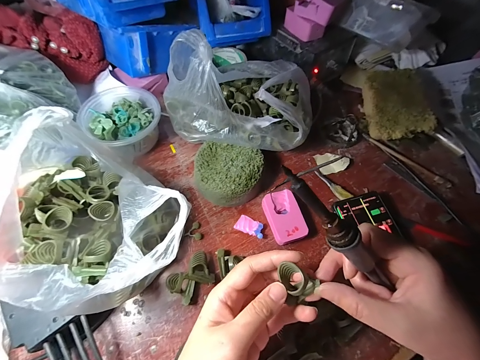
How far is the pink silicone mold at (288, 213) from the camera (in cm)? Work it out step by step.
Opposite edges: (273, 192), (294, 240)
Real size across the line of sight: about 7.6 cm
Size in pixels = sqrt((294 - 273)^2 + (240 - 192)^2) = 52 px
Focal length: about 220 px
Depth = focal length * real size / size in pixels = 220 * 7.6 / 52 = 32.2 cm
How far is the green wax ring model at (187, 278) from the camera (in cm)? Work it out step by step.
Opposite edges: (167, 288), (206, 254)
Real size across the line of sight: about 6.4 cm
Size in pixels = sqrt((206 - 167)^2 + (288 - 254)^2) = 52 px
Depth = focal length * real size / size in pixels = 220 * 6.4 / 52 = 27.1 cm
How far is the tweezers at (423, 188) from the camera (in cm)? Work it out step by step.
Opposite edges: (385, 160), (464, 224)
Real size across the line of sight: about 16.1 cm
Size in pixels = sqrt((464 - 385)^2 + (224 - 160)^2) = 102 px
Depth = focal length * real size / size in pixels = 220 * 16.1 / 102 = 34.7 cm
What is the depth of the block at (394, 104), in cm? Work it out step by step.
Opposite edges: (363, 111), (433, 111)
Real size across the line of sight: about 12.5 cm
Size in pixels = 433 - 363 = 70 px
Depth = focal length * real size / size in pixels = 220 * 12.5 / 70 = 39.3 cm
